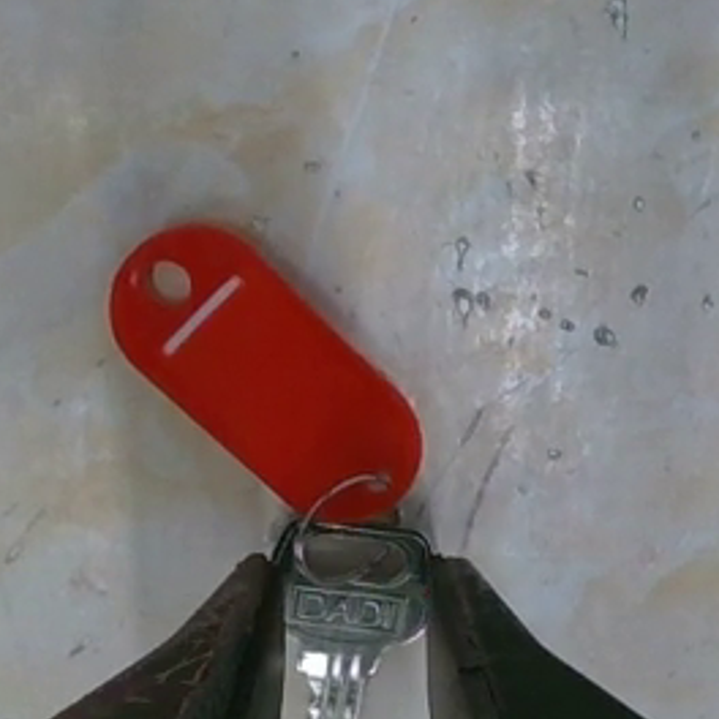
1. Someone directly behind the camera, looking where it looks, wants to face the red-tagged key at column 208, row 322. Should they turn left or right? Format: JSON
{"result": "left"}
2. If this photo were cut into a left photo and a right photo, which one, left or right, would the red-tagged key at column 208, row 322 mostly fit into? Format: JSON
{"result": "left"}
